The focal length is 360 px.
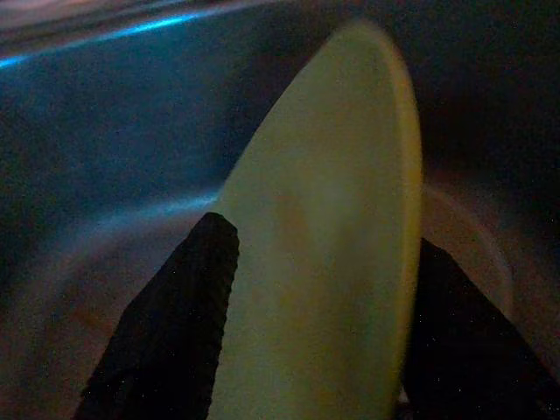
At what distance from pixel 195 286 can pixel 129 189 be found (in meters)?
0.263

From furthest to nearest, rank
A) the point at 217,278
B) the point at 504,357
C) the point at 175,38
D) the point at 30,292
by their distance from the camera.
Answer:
the point at 30,292 → the point at 175,38 → the point at 217,278 → the point at 504,357

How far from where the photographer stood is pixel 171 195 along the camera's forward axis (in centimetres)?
31.4

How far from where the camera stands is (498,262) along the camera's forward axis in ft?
0.822

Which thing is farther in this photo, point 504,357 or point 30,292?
point 30,292

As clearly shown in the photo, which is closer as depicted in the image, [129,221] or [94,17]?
[94,17]

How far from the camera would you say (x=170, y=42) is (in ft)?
0.783

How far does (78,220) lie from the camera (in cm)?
30.2

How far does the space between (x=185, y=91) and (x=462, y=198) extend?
9.18 inches

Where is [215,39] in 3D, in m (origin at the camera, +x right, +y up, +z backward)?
(-0.042, 0.111, -0.239)

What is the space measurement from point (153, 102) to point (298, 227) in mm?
176

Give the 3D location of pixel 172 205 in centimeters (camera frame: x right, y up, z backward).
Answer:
(-9.5, -0.4, -31.7)

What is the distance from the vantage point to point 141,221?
314mm

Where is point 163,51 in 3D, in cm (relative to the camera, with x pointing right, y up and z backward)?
(-7.9, 10.4, -24.1)

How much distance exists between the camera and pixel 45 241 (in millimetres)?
293

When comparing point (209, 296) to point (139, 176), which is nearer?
point (209, 296)

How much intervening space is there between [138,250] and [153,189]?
0.056 m

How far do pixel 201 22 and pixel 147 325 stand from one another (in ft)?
0.738

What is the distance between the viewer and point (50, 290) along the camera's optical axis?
288 mm

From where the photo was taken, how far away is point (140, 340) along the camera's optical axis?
6.1 centimetres

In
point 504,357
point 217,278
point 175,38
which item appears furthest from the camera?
point 175,38

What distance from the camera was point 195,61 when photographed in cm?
24.6

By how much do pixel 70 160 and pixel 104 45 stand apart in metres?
0.098
